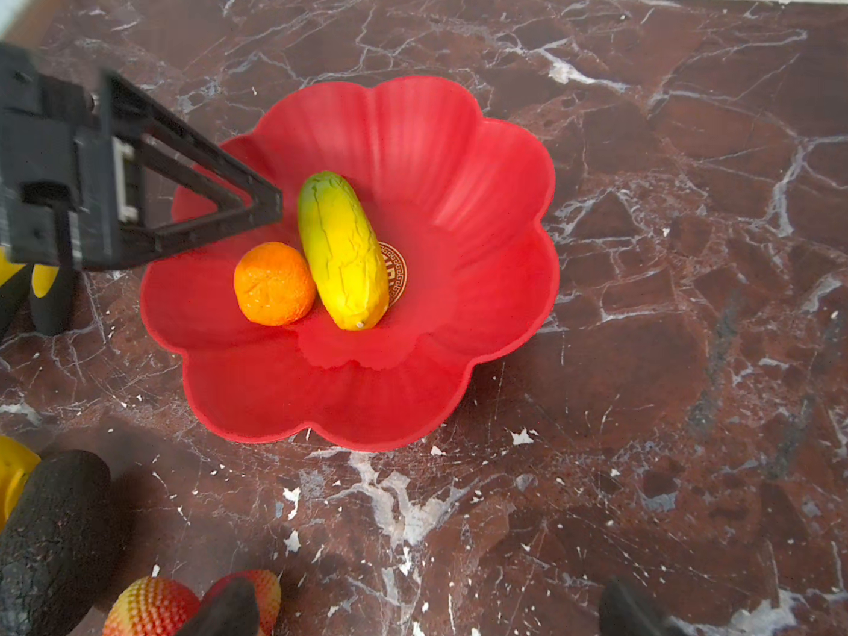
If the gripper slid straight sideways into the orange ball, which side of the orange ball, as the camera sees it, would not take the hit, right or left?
left
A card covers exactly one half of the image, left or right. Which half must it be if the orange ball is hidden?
left
